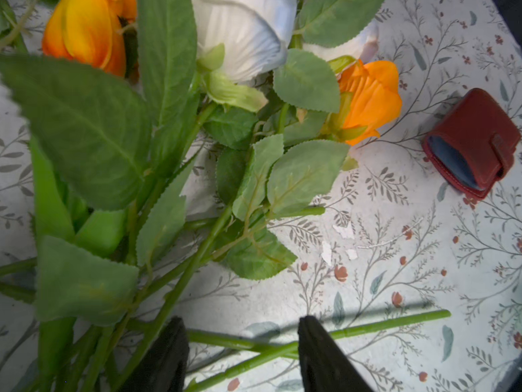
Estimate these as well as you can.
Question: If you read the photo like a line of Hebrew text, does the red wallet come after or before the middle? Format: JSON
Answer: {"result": "before"}

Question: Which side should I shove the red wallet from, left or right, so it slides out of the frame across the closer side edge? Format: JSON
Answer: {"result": "left"}

